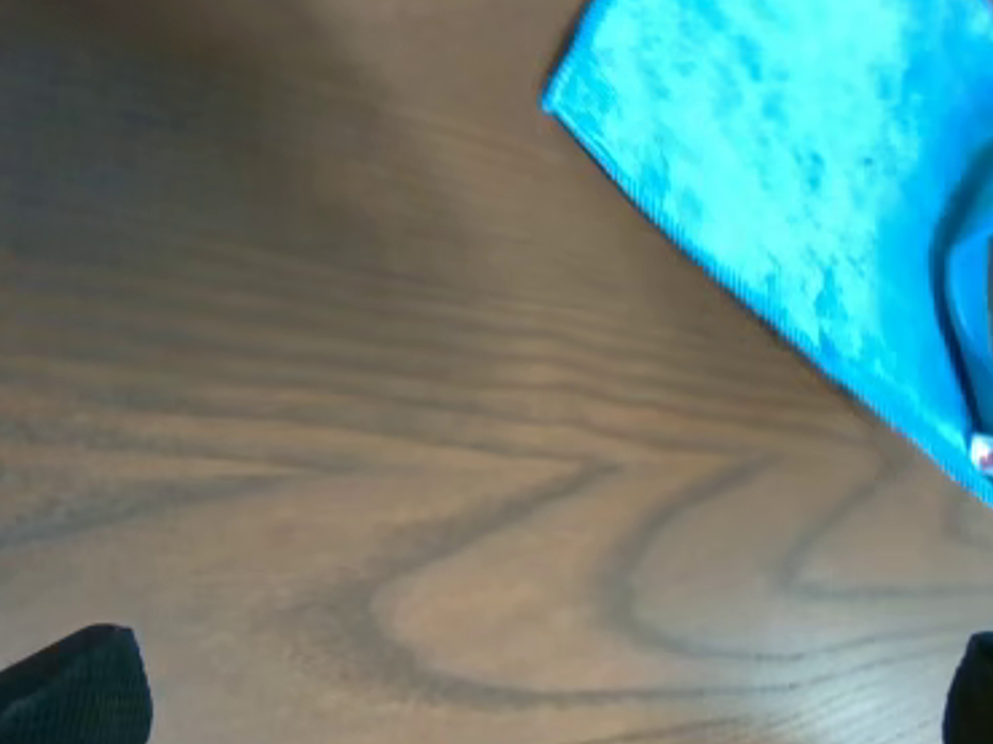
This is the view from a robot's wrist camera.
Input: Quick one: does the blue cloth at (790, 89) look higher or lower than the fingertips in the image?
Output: In the image, the blue cloth at (790, 89) appears higher than the fingertips.
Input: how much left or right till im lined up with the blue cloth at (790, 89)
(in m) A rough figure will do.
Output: Roughly 0.11 m to the right.
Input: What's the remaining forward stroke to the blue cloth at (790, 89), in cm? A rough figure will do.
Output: That'd be 31 cm.
